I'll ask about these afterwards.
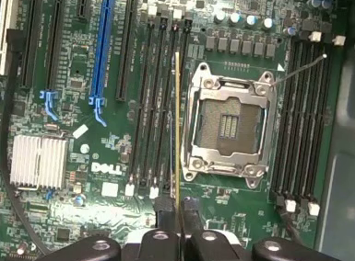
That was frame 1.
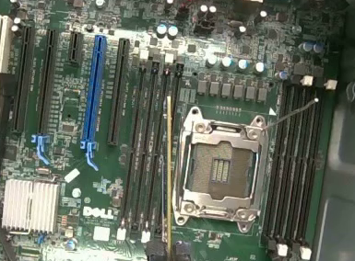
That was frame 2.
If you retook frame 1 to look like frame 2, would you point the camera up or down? up
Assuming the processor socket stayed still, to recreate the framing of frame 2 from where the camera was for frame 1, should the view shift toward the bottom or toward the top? toward the top
